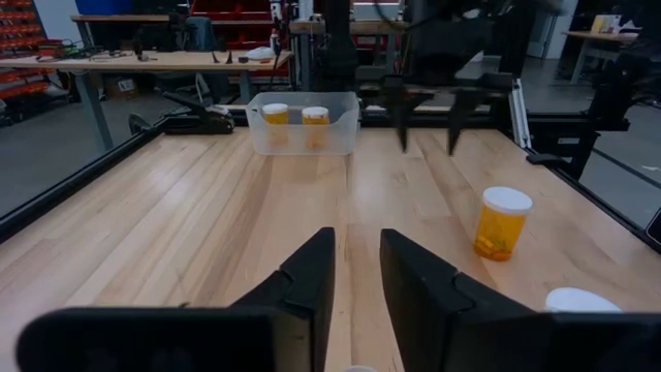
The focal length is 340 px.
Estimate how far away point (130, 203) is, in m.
0.451
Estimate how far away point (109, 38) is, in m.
3.489
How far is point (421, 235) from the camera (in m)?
0.391
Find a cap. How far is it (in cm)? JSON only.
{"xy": [584, 301], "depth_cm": 21.6}
